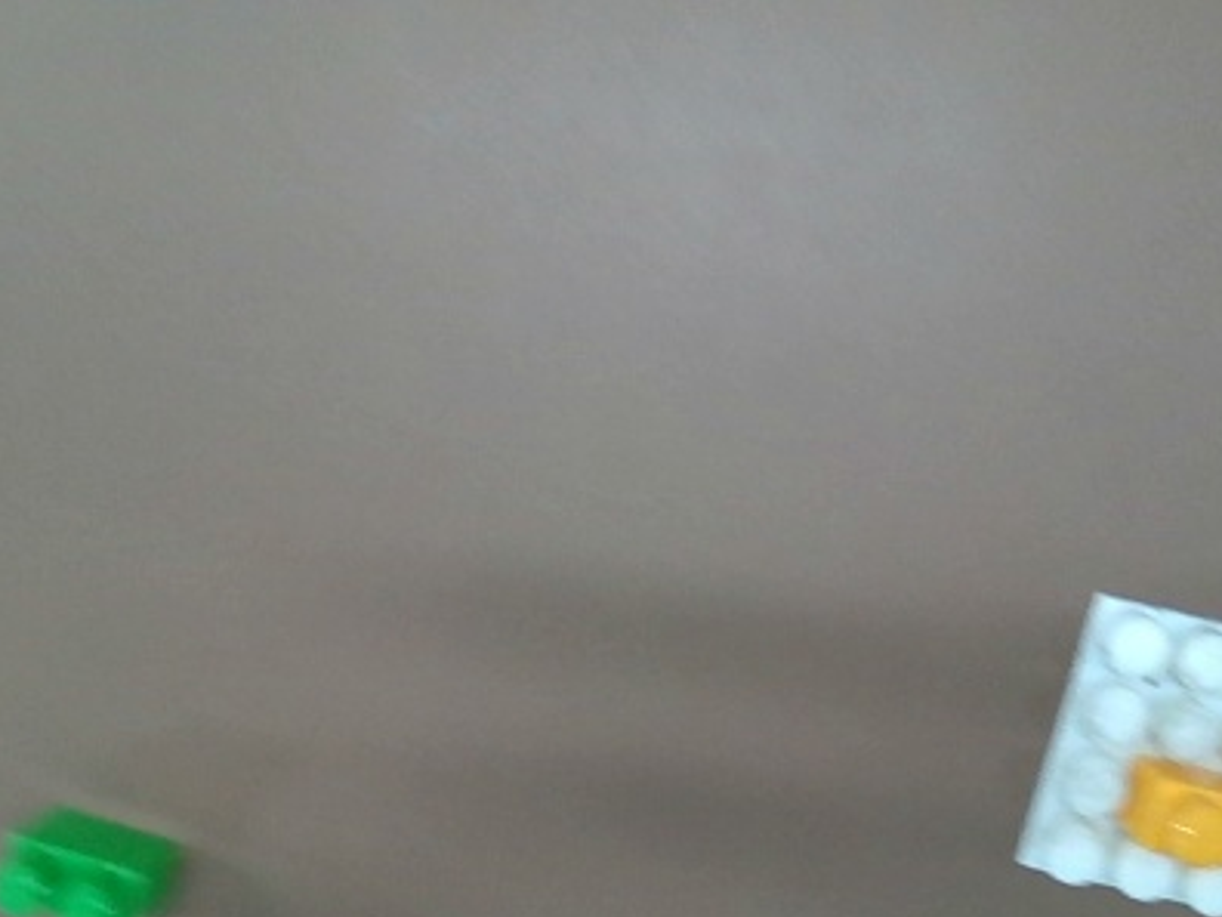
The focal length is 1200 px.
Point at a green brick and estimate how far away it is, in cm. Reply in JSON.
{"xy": [72, 866], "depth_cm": 53.1}
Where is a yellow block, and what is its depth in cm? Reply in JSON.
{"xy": [1198, 816], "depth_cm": 48.0}
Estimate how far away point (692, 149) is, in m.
0.499
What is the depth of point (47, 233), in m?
0.525
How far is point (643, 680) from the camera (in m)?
0.540
